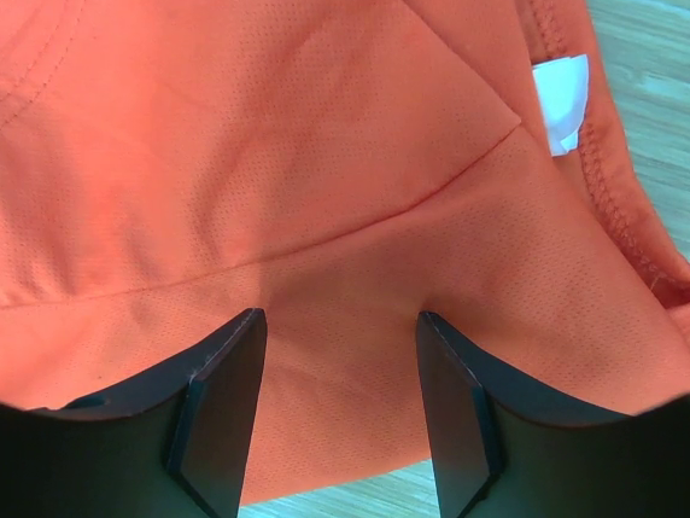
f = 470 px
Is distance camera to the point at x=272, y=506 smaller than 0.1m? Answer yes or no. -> no
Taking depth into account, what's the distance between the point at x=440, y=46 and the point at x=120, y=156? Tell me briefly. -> Looks like 0.101m.
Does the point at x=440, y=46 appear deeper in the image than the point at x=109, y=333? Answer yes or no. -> no
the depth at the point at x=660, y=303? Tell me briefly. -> Its depth is about 0.143m.
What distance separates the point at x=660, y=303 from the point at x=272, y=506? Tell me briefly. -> I'd say 0.154m.
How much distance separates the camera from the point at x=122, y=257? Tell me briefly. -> About 0.149m from the camera.
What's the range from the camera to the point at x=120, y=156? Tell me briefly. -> It's 0.146m away.
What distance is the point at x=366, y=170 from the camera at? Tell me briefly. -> Looks like 0.139m.
